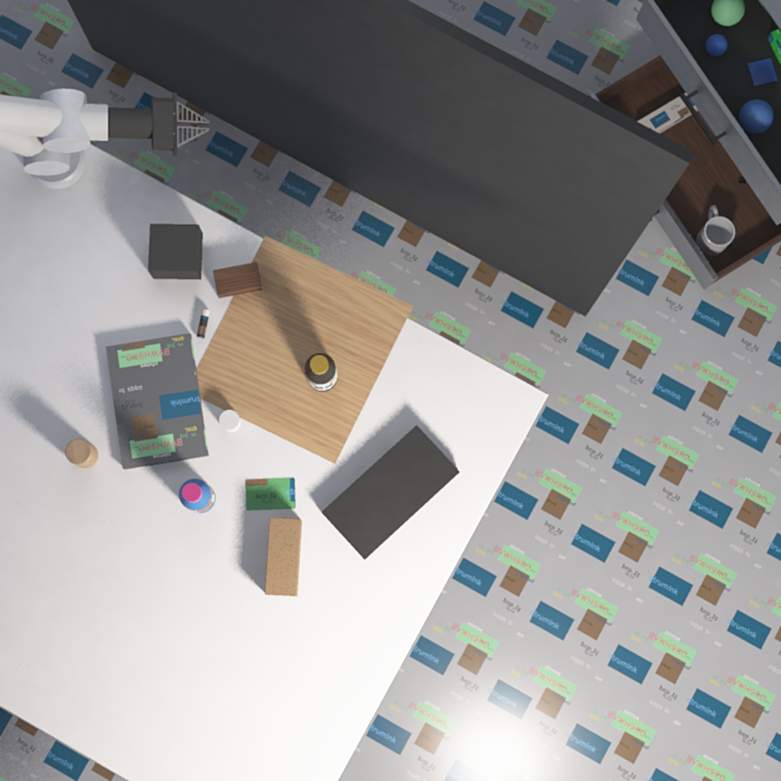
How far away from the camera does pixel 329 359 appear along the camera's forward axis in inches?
95.29

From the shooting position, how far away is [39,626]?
2.453 meters

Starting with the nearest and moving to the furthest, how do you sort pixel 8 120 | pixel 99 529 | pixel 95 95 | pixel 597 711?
pixel 8 120 < pixel 99 529 < pixel 597 711 < pixel 95 95

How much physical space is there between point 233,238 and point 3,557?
2.227 feet

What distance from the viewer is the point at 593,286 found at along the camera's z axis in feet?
10.124

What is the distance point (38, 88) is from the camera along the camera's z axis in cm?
342.5

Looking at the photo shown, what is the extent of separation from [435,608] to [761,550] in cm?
74.7

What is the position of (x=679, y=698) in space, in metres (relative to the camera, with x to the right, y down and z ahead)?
(0.641, 0.684, 3.215)

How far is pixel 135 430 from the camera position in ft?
8.168

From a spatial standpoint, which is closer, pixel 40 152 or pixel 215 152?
pixel 40 152

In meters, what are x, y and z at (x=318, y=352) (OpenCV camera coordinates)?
(-0.126, -0.066, 2.527)

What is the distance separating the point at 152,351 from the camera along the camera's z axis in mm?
2511

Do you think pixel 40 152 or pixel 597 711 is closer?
pixel 40 152

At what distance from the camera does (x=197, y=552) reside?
2474 millimetres

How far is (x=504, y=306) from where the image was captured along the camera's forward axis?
10.989ft

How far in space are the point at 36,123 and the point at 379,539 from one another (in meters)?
0.889

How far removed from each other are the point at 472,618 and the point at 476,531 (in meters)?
0.194
